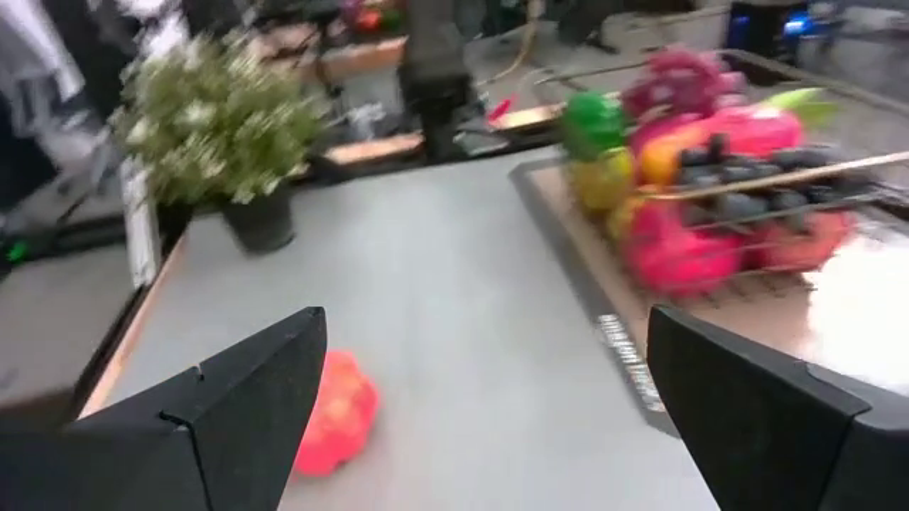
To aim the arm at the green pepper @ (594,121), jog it 5.0 inches right and 0.6 inches up.
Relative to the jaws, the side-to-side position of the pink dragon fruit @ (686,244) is 6.1 inches right.
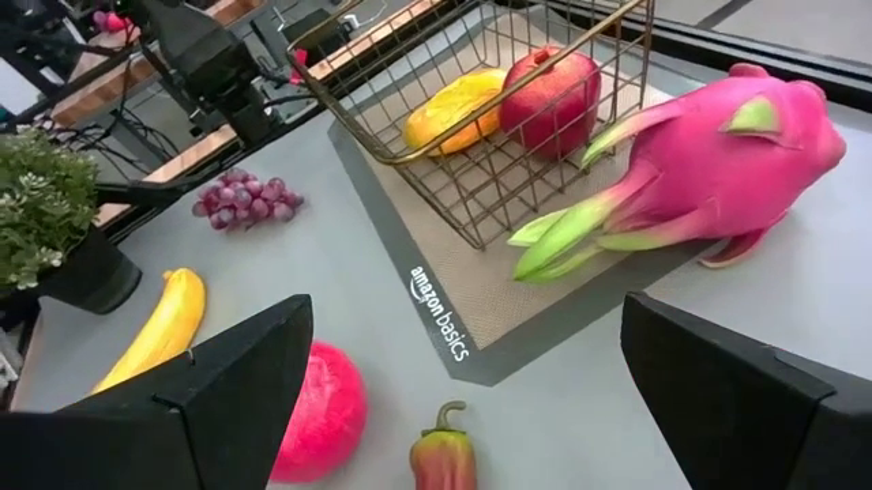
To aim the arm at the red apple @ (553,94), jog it 2.9 inches right and 1.7 inches up.
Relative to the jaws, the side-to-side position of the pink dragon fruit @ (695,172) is 4.8 inches right.
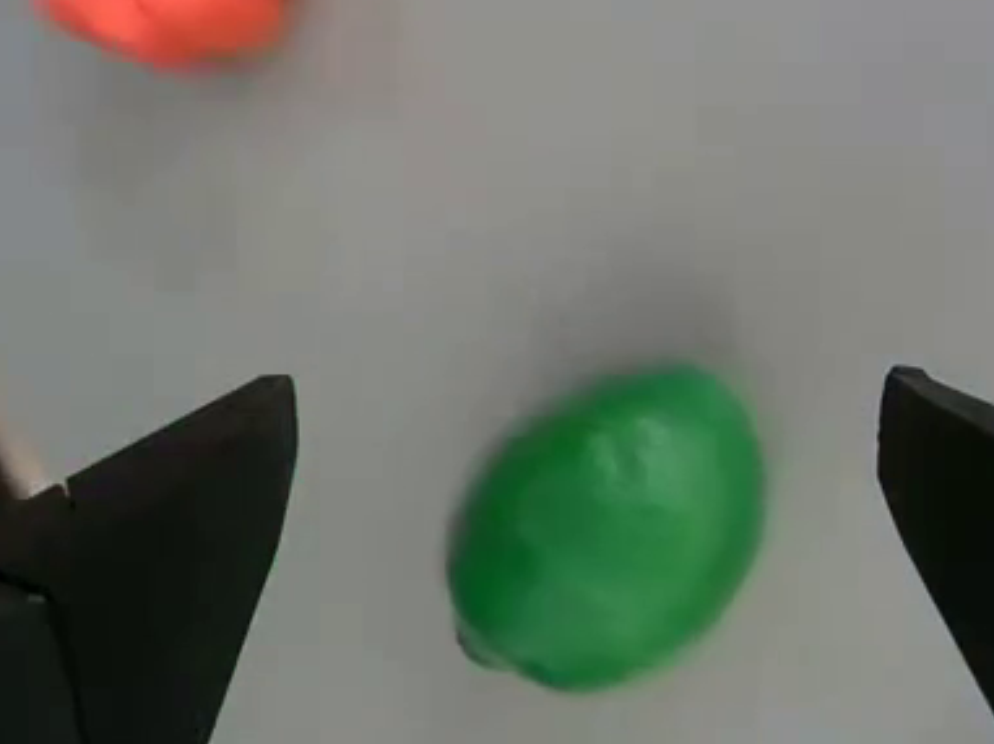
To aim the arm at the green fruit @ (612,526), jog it 0.4 inches right and 2.5 inches down.
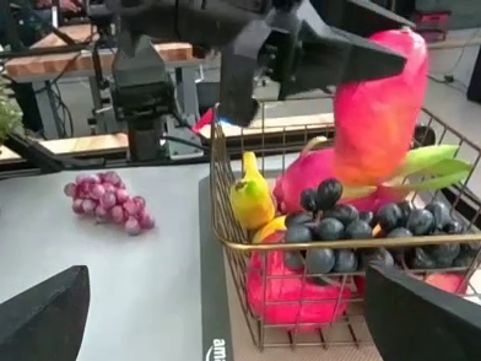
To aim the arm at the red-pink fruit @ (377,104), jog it 4.4 inches right and 1.3 inches up.
